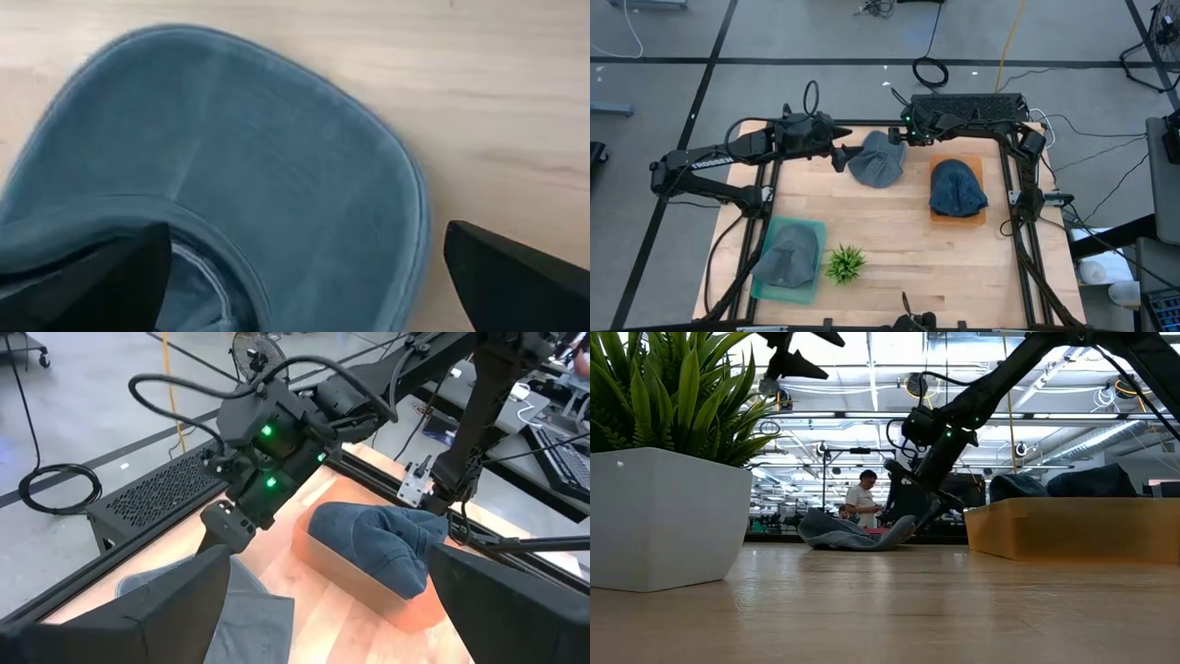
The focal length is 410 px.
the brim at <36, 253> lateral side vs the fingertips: Left
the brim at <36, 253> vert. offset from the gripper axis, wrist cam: 4.2 cm down
